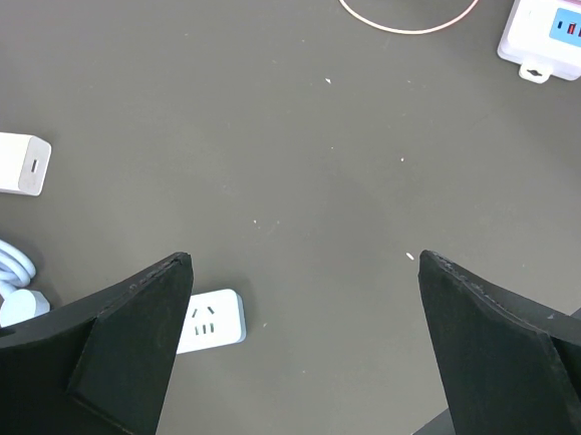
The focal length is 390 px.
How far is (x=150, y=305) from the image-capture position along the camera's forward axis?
0.11m

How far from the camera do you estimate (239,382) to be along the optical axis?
0.34 metres

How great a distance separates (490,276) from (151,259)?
0.999 ft

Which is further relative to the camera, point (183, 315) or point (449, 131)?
point (449, 131)

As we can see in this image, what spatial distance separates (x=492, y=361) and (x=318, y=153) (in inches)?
11.64

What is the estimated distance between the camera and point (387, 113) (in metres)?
0.37

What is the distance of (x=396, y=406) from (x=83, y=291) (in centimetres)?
29.6

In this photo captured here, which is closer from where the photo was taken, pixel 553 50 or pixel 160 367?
pixel 160 367

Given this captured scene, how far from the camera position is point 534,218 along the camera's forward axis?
34.1 cm

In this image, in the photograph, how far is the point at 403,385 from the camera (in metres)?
0.33

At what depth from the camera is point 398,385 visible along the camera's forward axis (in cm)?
32.7

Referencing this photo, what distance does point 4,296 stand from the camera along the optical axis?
0.34 metres

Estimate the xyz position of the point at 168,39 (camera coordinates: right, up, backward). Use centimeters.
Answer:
(-12.7, 18.5, -40.6)

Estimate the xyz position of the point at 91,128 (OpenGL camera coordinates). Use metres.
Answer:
(-0.199, 0.089, -0.395)

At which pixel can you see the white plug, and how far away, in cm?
(208, 321), 32.2 cm

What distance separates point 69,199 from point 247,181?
0.17 m

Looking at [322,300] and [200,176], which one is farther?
[200,176]

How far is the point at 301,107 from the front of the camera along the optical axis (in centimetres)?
37.9

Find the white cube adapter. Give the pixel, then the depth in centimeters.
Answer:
(10, 162), 36.1 centimeters
